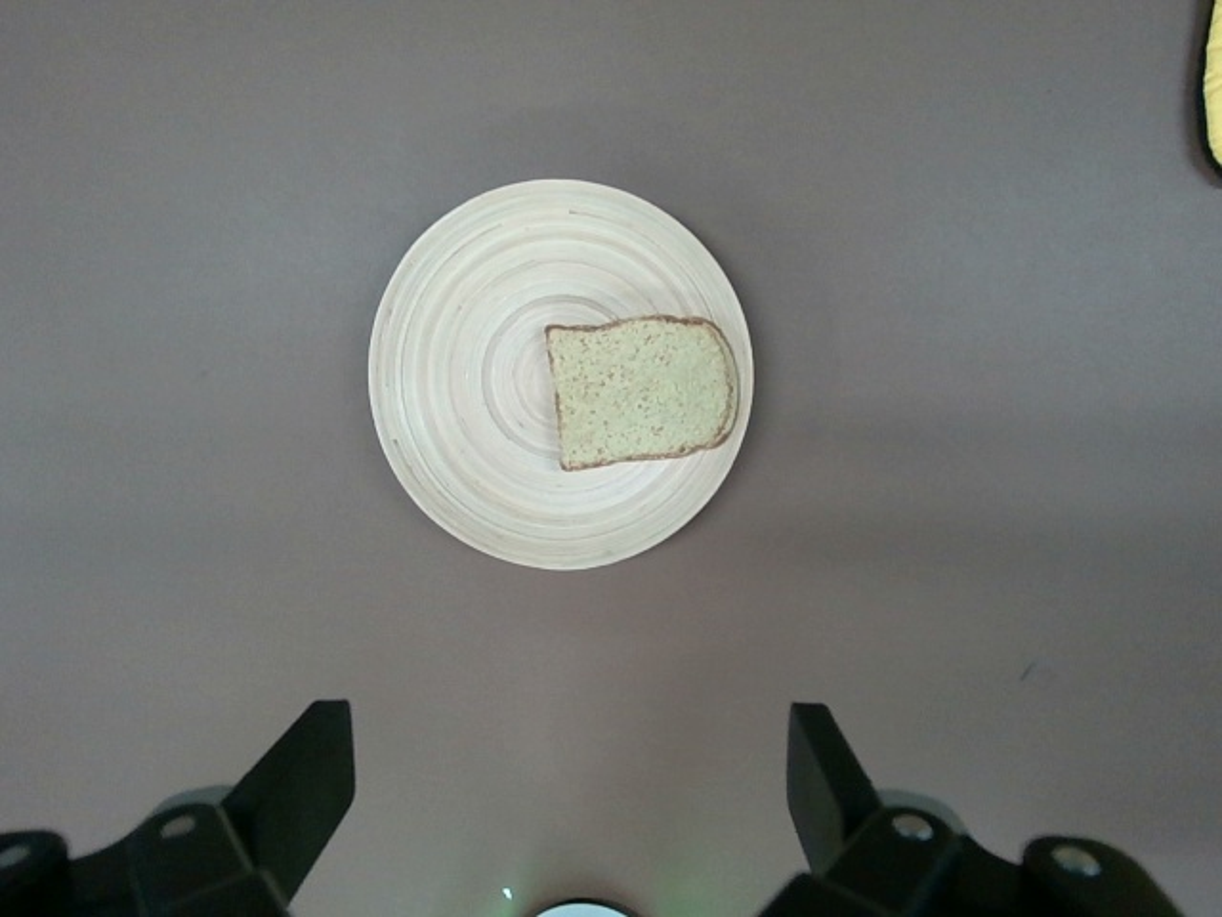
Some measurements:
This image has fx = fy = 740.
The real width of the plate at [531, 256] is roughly 30 cm.
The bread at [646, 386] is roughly 14 cm across.
